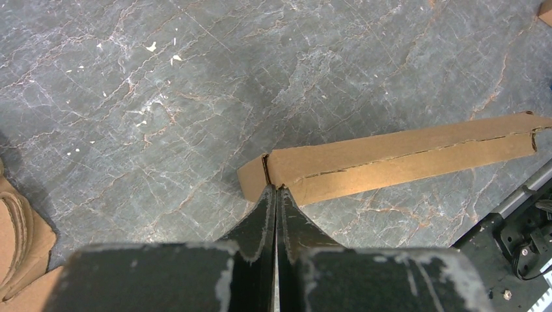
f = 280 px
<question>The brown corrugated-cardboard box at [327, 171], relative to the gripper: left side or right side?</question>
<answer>Aligning the TCP with the brown corrugated-cardboard box at [327, 171] requires a shift to the right.</answer>
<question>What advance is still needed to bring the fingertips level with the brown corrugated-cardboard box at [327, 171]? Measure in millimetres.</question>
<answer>The forward offset of the brown corrugated-cardboard box at [327, 171] from the gripper's fingertips along the tool axis is 7 millimetres.</answer>
